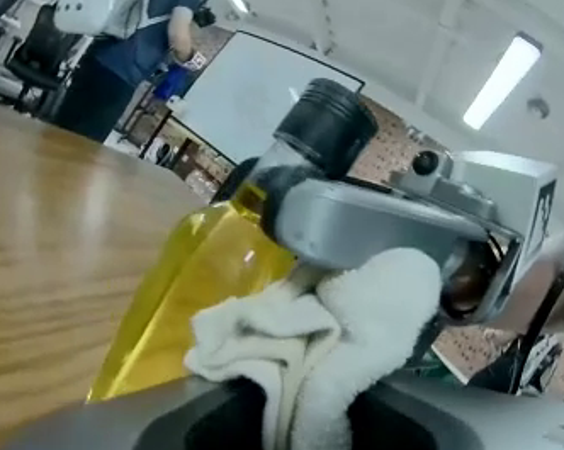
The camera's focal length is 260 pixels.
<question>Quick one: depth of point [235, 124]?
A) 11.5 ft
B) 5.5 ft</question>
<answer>B</answer>
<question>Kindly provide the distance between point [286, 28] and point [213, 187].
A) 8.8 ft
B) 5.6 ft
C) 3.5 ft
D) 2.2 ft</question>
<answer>A</answer>
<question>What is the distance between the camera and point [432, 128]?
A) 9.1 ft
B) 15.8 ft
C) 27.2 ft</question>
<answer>A</answer>
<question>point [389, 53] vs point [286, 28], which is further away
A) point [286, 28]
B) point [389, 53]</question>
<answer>A</answer>
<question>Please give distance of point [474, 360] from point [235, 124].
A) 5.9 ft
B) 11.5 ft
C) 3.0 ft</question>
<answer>B</answer>
